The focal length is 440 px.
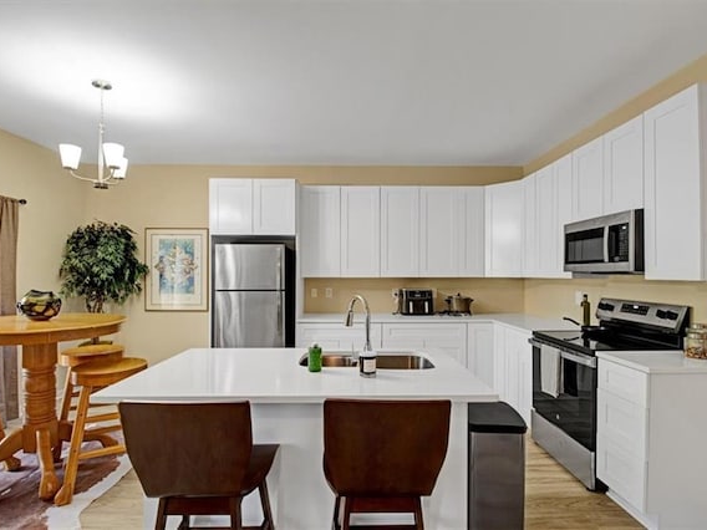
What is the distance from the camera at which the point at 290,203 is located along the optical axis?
4.39m

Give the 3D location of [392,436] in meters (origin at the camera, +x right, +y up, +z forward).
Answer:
(0.14, -0.60, 1.54)

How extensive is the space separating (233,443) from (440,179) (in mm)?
4124

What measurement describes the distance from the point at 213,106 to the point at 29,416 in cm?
247

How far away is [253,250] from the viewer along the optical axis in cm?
419

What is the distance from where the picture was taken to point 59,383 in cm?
467

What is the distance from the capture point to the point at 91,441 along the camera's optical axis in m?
3.36

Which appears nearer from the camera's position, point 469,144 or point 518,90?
point 518,90

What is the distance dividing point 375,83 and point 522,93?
3.44 feet

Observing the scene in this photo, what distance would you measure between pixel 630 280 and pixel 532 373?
1004mm

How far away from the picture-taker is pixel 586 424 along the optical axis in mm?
2734

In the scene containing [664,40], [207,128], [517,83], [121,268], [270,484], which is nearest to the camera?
[270,484]

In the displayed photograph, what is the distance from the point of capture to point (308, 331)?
4.34 m

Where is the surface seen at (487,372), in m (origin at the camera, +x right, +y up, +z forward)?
(1.32, -1.07, 4.36)

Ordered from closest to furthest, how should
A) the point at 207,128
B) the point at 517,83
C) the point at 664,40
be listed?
the point at 664,40 → the point at 517,83 → the point at 207,128

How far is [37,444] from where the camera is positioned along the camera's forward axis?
2.78m

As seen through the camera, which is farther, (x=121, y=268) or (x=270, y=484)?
(x=121, y=268)

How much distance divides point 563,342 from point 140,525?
2.80m

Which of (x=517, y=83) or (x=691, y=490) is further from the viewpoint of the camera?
(x=517, y=83)

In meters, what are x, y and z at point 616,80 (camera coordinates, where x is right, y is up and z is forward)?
(1.72, 1.21, 2.89)

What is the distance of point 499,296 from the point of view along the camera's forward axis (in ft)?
16.7

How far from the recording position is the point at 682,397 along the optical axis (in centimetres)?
226

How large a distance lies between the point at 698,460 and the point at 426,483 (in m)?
1.68
